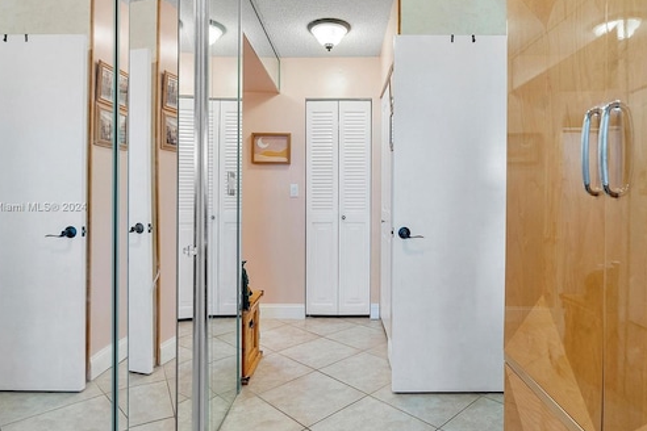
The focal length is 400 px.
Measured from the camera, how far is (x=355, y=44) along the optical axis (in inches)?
136

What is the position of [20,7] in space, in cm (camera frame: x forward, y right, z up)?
(74, -55, 38)

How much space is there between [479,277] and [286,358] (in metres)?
1.49

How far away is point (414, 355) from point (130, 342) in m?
1.70

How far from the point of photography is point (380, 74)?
370cm

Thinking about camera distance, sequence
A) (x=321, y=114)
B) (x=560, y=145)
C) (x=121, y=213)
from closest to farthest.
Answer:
1. (x=560, y=145)
2. (x=121, y=213)
3. (x=321, y=114)

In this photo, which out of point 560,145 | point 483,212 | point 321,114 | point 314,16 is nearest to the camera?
point 560,145

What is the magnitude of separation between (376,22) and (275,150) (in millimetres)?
1484

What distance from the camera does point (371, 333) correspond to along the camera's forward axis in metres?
3.45

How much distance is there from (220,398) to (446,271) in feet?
4.65

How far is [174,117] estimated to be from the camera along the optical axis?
1485 mm

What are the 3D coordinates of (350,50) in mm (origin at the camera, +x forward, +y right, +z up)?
(3628, 253, 1521)

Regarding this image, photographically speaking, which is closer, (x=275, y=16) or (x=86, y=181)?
(x=86, y=181)

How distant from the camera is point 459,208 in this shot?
7.64ft

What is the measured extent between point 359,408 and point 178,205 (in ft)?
4.89

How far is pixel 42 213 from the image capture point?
0.81 meters

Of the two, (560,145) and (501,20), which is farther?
(501,20)

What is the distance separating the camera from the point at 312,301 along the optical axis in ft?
12.8

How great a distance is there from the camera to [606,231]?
0.67m

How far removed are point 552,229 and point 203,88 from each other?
4.87 feet

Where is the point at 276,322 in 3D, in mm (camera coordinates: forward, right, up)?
(3775, -430, -1001)

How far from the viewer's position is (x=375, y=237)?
384cm

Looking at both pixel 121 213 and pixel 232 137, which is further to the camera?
pixel 232 137
